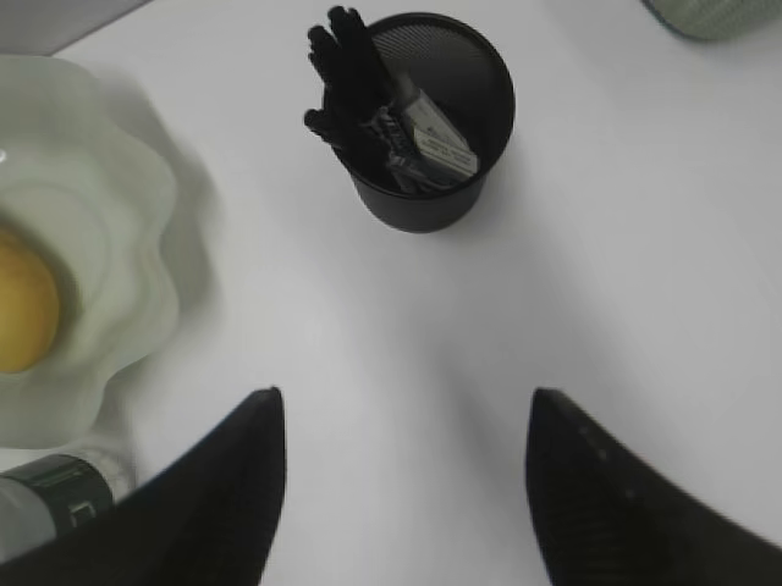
<question>By how much, and which way, is the bottle near 55,493 off to the side of the gripper (cm)? Format: JSON Use signs: + is right.</question>
<answer>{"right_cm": -16.1}</answer>
<question>For alignment with the pen holder near 449,60, is a left correction of the hand required? Format: JSON</question>
<answer>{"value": false}</answer>
<question>I need the approach-axis distance from the fingertips to the pen holder near 449,60. Use cm. Format: JSON</question>
<answer>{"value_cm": 17.9}</answer>
<question>how far ahead of the gripper tips is the bottle near 55,493 along its axis
Use cm. Format: JSON</question>
<answer>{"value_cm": 12.8}</answer>
